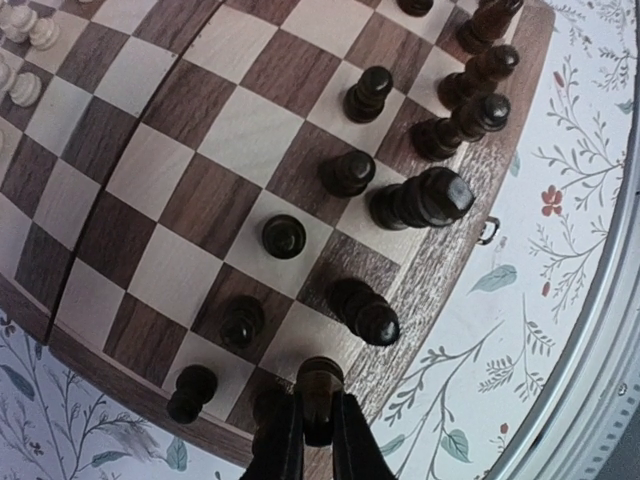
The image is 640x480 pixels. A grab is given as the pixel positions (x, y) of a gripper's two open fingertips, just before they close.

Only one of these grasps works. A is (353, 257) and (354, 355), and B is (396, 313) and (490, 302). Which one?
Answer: A

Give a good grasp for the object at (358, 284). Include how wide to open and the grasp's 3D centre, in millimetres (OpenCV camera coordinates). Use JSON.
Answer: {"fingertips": [[316, 338], [395, 270]], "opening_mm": 36, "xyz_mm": [13, 24, 115]}

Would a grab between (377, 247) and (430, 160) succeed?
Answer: Yes

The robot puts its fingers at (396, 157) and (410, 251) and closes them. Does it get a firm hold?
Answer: Yes

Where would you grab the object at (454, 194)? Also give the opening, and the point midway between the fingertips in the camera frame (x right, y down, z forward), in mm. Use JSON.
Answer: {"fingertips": [[379, 152], [431, 251]], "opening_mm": 35, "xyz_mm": [28, -10, 104]}

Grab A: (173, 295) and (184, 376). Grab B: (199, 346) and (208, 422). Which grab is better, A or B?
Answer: B

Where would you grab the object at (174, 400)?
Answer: [[191, 347], [200, 420]]

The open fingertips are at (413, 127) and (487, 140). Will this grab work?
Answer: Yes

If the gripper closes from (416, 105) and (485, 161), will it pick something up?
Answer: Yes

